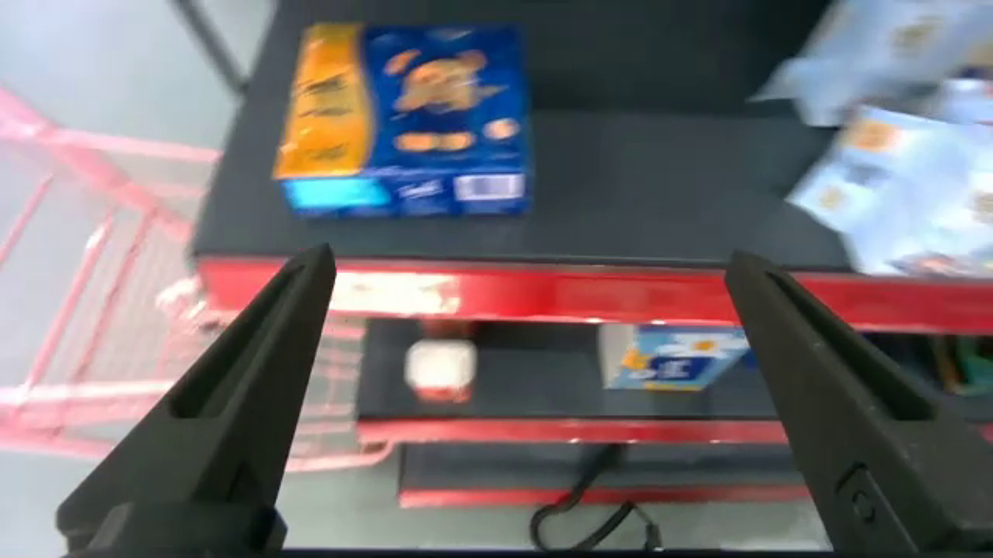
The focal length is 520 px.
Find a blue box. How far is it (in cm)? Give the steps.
Pixel: (407, 118)
Endpoints: (286, 120), (525, 120)
Apparent size = 525 - 286 = 239 px
True size ≈ 16.3 cm
Depth = focal length × true size / apparent size = 520 × 16.3 / 239 = 35.5 cm
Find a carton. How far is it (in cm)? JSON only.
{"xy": [667, 354], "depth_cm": 61.3}
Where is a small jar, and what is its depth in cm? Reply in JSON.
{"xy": [441, 368], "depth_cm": 68.4}
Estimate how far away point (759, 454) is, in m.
1.064
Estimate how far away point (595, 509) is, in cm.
116.7
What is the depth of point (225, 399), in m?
0.087
